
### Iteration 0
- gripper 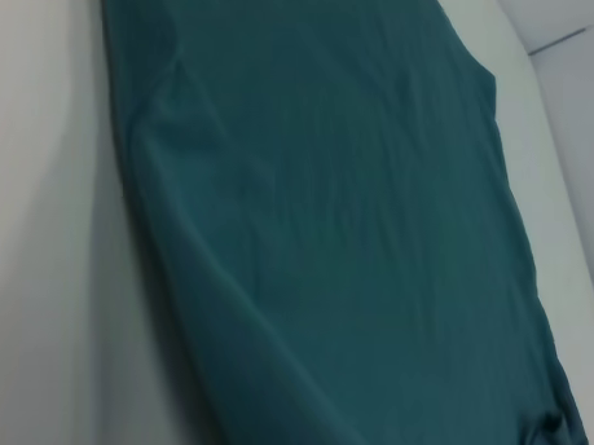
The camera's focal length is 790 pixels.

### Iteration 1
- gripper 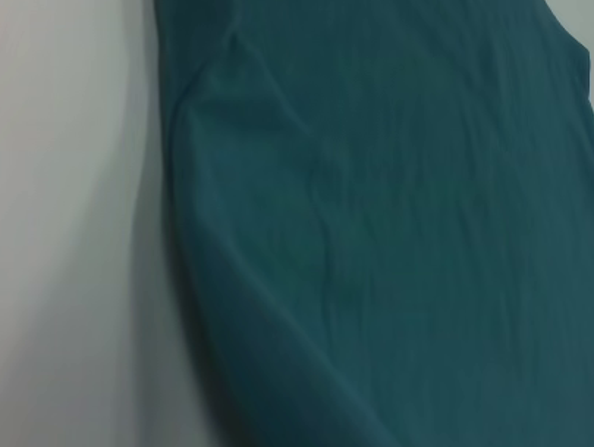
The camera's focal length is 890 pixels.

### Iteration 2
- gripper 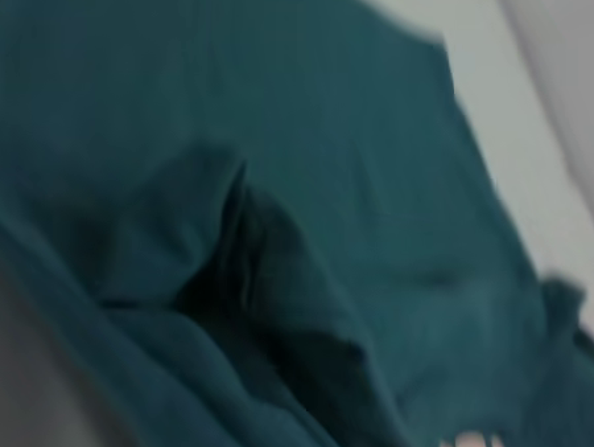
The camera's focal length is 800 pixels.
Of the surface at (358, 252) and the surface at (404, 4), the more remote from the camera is the surface at (404, 4).
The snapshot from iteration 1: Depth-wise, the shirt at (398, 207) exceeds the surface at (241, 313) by 129 millimeters.
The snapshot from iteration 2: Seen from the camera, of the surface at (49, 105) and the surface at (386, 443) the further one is the surface at (386, 443).
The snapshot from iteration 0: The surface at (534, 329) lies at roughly 642 millimeters from the camera.
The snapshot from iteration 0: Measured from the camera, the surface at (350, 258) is 379 millimeters away.
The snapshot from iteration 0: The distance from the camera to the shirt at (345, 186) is 407 millimeters.
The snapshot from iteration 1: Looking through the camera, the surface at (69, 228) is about 212 millimeters away.
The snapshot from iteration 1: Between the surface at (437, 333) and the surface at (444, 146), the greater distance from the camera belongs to the surface at (444, 146).
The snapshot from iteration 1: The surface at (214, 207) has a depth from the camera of 250 millimeters.
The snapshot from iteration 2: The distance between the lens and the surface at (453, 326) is 481 millimeters.
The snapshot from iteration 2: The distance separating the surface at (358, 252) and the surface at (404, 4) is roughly 338 millimeters.
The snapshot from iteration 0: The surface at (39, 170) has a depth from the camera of 220 millimeters.
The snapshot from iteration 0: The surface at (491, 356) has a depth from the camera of 521 millimeters.
